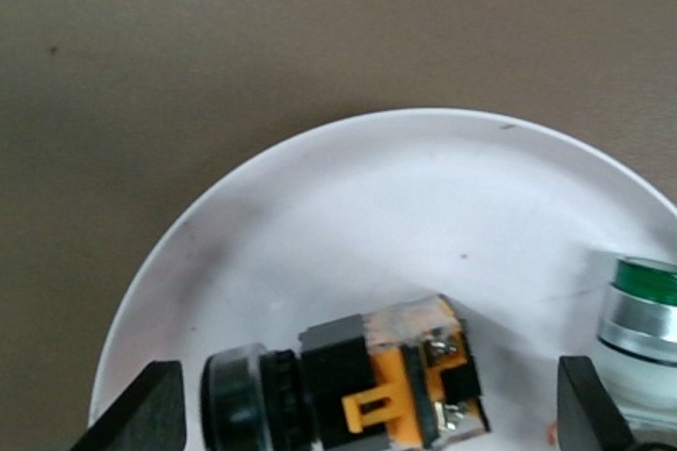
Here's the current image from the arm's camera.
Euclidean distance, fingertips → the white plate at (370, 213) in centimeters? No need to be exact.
4
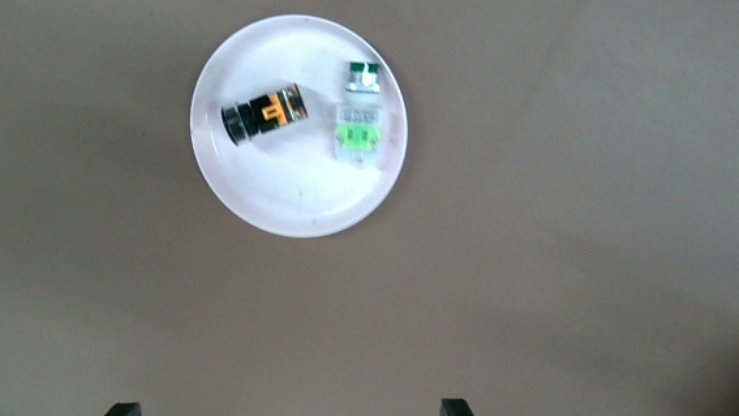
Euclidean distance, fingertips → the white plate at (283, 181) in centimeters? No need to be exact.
31
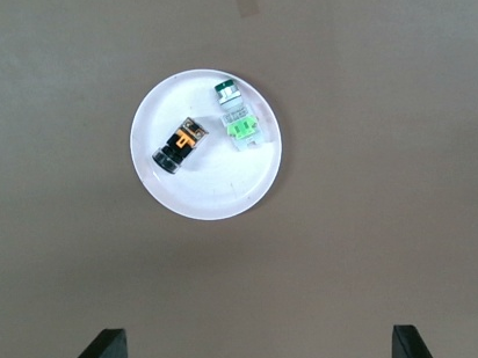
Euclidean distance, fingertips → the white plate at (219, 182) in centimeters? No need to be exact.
42
